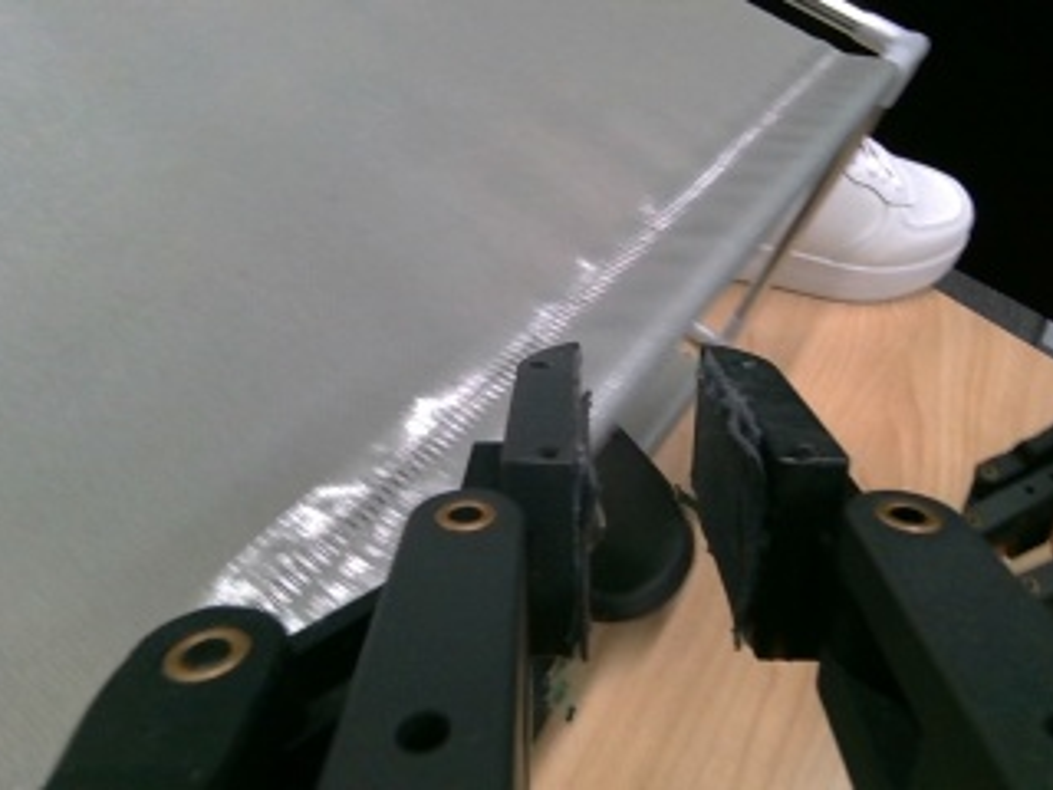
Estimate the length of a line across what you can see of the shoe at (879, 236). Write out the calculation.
True size ≈ 10.6 cm
Opposite edges: (847, 302), (916, 164)
Apparent size = sqrt((916 - 847)^2 + (302 - 164)^2) = 154 px
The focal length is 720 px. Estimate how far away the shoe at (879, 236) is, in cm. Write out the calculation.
Distance from the camera = focal length * true size / apparent size = 720 * 10.6 / 154 = 49.6 cm
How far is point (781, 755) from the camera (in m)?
0.309
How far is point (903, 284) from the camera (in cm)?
49.2
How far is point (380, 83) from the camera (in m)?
0.204
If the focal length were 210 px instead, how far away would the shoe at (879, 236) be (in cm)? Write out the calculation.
Distance from the camera = focal length * true size / apparent size = 210 * 10.6 / 154 = 14.5 cm
